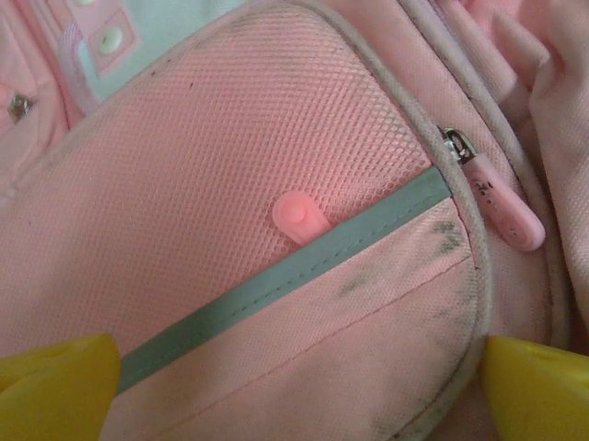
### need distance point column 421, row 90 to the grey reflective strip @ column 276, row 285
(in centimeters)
Approximately 7.2 cm

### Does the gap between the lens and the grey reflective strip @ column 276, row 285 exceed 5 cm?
Yes

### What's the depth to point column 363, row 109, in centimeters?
Approximately 10.4 cm

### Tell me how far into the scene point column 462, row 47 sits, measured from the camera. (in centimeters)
Approximately 10.9 cm

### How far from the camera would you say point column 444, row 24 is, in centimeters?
Approximately 11.0 cm

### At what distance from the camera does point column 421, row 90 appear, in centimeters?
Approximately 10.8 cm

